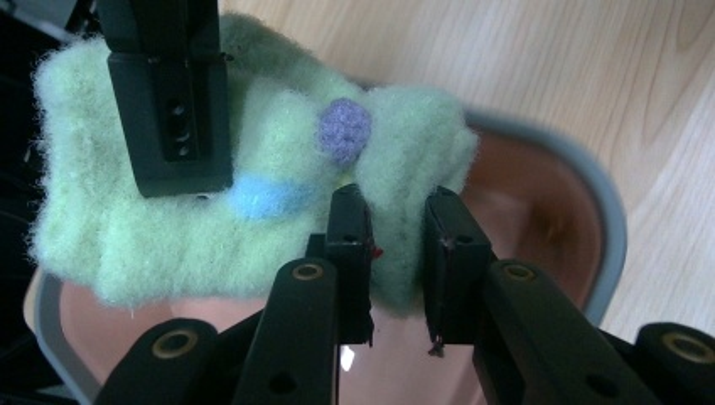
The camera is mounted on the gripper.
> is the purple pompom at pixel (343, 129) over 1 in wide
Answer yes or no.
no
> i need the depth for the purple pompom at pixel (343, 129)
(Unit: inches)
Close to 3.8 in.
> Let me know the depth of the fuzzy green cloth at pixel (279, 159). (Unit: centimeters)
I'd estimate 9.5 cm.
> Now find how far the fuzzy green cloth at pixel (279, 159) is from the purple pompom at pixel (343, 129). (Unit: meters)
Roughly 0.019 m.
